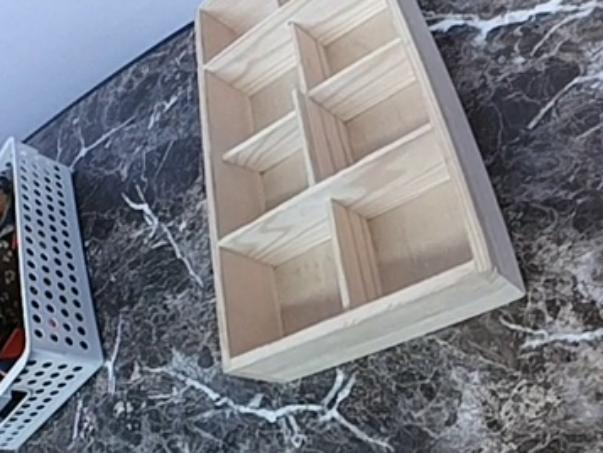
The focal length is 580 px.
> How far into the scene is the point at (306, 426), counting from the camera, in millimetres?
327 mm
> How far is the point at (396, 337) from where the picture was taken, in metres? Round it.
0.30 m
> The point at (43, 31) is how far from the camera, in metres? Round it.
0.60 m
